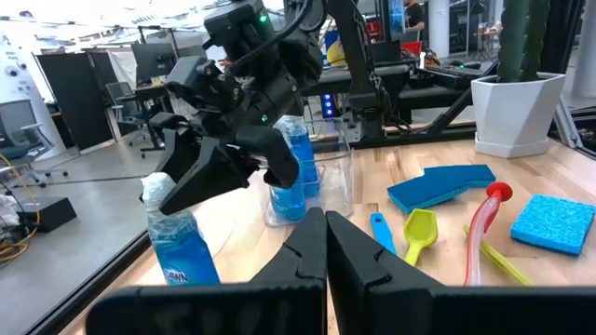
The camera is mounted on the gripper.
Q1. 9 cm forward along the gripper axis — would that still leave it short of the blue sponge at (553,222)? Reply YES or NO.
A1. YES

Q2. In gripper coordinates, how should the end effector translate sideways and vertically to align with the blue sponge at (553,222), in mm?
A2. 275 mm to the right, 115 mm down

